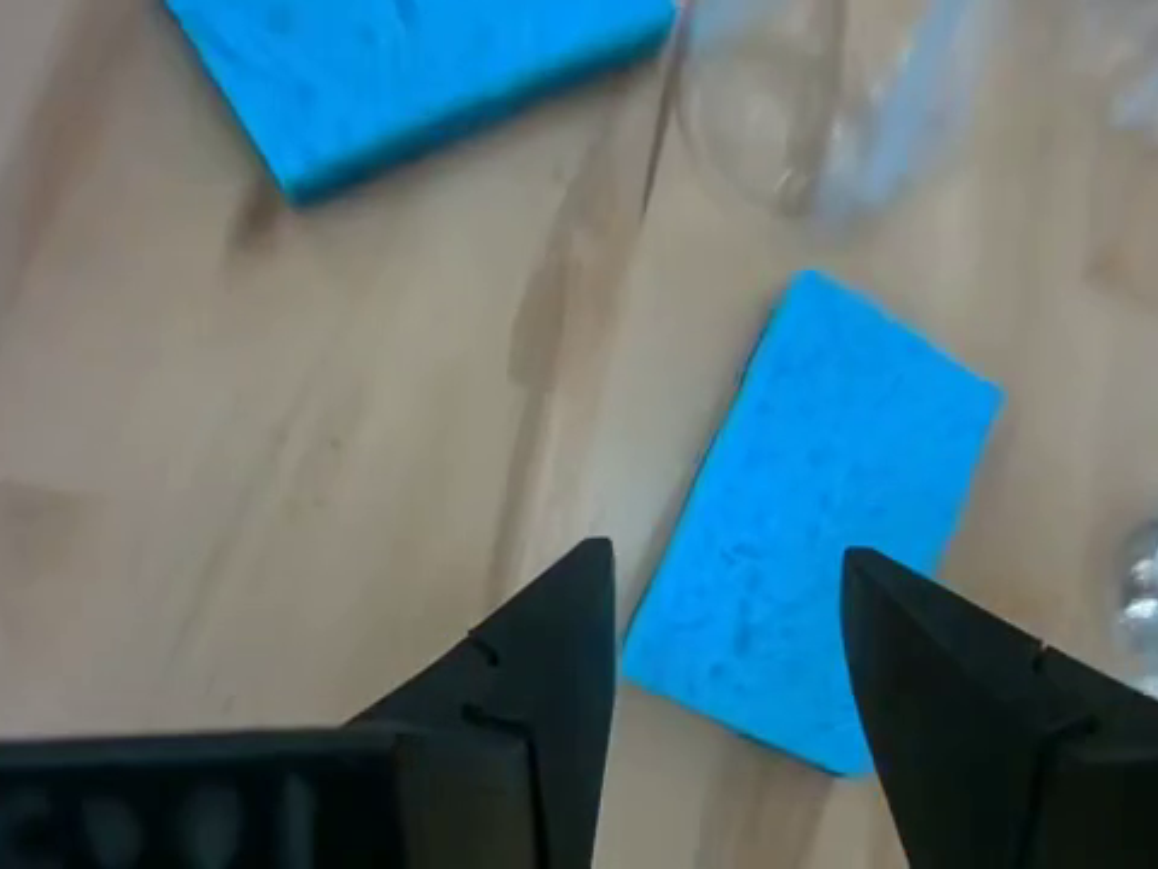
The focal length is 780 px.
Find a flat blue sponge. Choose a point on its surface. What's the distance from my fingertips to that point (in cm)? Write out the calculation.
Where the fingertips would meet: at (739, 578), depth: about 11.0 cm
Flat blue sponge: at (819, 544), depth: about 19.1 cm
Ahead = object depth - fingertip depth = 19.1 - 11.0 = 8.1 cm
Right of the fingertips: about 2.7 cm
Down from the fingertips: about 0.6 cm
Straight-line distance = sqrt(ahead^2 + right^2 + down^2) = sqrt(8.1^2 + 2.7^2 + 0.6^2) = 8.6 cm
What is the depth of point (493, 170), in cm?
20.2
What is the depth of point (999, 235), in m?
0.245
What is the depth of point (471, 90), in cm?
18.5
